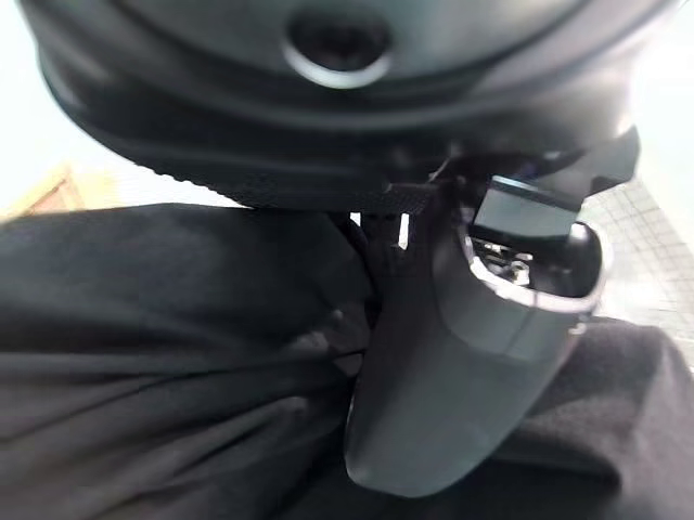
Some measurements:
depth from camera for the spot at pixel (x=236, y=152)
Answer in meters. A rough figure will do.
0.06 m
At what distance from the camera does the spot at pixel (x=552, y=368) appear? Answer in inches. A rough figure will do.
3 in
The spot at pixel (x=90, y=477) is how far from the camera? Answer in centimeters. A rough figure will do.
9 cm
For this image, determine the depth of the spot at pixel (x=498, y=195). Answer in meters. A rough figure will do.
0.06 m
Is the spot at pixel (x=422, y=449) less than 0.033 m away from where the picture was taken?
no
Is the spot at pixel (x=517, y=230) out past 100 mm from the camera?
no
